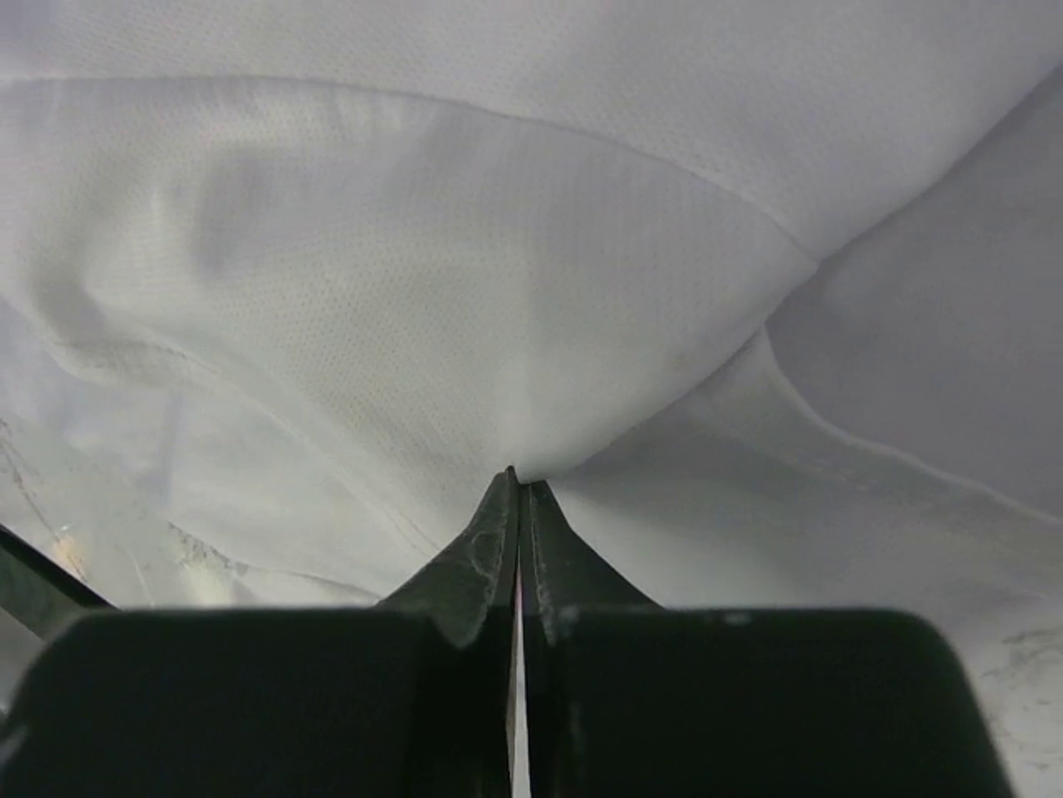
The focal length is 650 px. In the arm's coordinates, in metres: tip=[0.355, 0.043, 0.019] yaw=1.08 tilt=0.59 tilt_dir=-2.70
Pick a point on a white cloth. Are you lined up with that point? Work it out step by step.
White cloth: pixel (344, 258)
Going straight down, the gripper lands at: (532, 476)
Offset right in the picture ~ -0.046 m
Offset up in the picture ~ 0.047 m
Picture right, in the arm's axes = (cos(yaw), sin(yaw)) = (cos(1.08), sin(1.08)) = (0.471, 0.882)
Picture up, in the arm's axes = (-sin(yaw), cos(yaw)) = (-0.882, 0.471)
Move = offset right * picture right + offset up * picture up = -0.046 * (0.471, 0.882) + 0.047 * (-0.882, 0.471) = (-0.063, -0.018) m
Target = tip + move = (0.355, 0.043) + (-0.063, -0.018) = (0.292, 0.025) m
Length of the move = sqrt((-0.063)**2 + (-0.018)**2) = 0.066 m
Lined up (within 0.02 m)? 0.066 >= 0.02, so no
